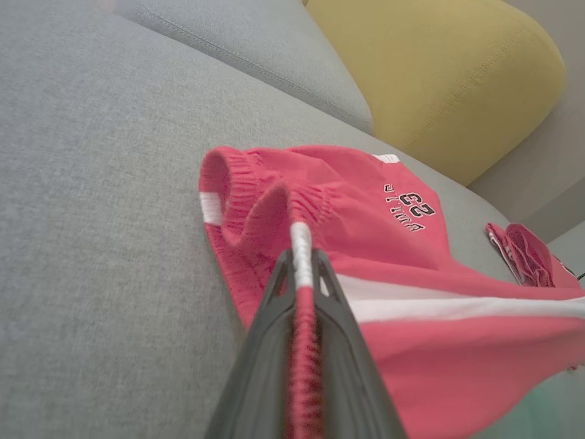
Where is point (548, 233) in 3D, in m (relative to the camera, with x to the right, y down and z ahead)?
(0.735, 0.038, 0.809)

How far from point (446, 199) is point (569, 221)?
25.29 inches

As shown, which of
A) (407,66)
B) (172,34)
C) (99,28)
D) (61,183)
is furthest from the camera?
(407,66)

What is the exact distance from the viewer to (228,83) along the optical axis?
1.089 feet

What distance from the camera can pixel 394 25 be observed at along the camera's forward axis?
32.13 inches

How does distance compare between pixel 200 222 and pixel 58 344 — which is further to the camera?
pixel 200 222

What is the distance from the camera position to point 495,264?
14.97 inches

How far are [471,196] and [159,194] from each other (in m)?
0.598

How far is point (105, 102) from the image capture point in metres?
0.210

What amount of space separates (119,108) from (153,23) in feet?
1.193

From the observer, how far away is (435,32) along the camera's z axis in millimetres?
691

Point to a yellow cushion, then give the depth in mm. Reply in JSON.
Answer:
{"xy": [448, 74], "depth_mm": 635}

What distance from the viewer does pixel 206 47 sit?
0.510 meters

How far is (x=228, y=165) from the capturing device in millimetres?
166

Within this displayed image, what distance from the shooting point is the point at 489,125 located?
2.204 ft

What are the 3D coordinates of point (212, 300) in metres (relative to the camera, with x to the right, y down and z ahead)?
(-0.043, 0.044, 0.160)

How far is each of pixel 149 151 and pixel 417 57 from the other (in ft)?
2.419

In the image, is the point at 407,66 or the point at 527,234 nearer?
the point at 527,234
